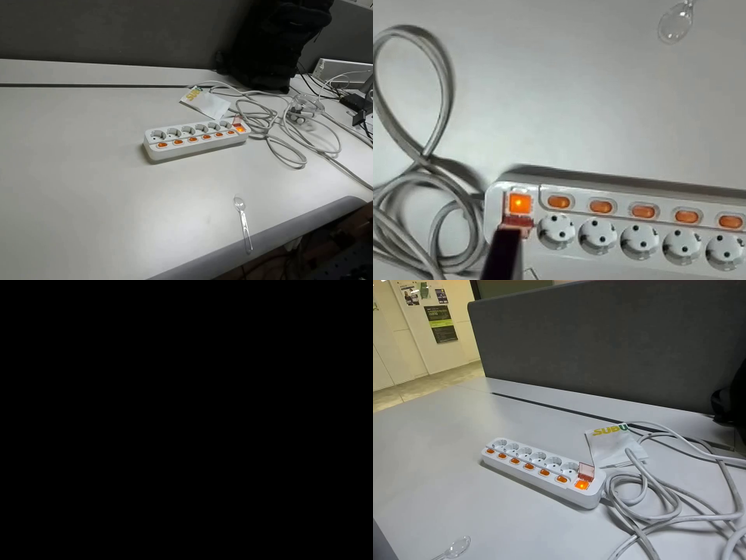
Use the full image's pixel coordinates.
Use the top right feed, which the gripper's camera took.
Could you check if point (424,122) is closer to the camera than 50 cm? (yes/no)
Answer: No.
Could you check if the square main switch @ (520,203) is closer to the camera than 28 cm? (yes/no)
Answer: No.
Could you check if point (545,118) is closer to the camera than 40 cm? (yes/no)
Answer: No.
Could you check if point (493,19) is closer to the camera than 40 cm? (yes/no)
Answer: No.
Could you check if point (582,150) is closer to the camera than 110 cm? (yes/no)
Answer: Yes.
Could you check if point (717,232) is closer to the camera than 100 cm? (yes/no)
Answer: Yes.
